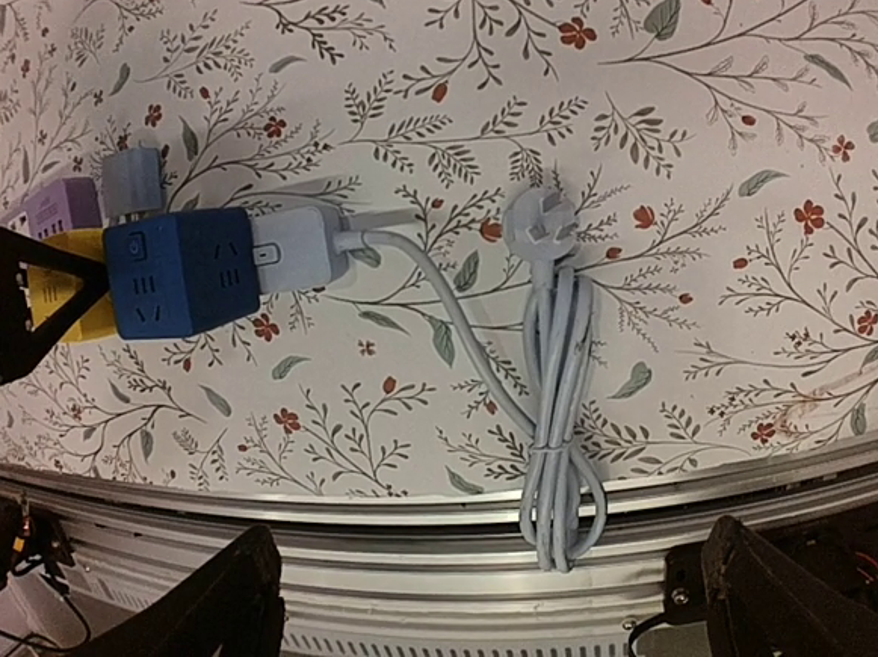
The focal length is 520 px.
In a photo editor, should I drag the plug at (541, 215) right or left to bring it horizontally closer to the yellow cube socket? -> left
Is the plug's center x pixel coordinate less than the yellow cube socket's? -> no
